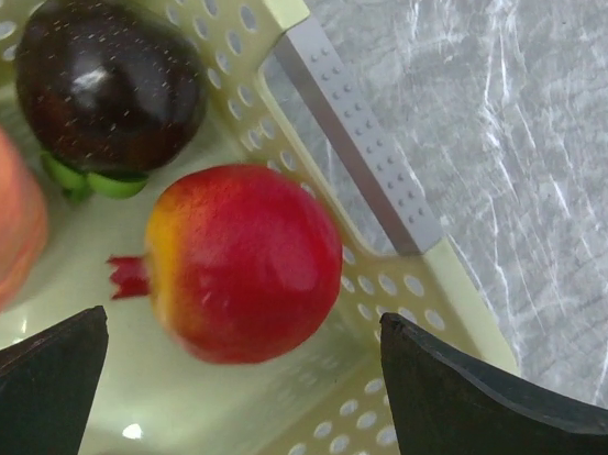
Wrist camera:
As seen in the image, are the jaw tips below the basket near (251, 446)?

No.

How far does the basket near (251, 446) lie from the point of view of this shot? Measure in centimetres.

The camera is 22.0cm from the basket near (251, 446).

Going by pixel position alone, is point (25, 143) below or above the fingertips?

In the image, point (25, 143) is above the fingertips.

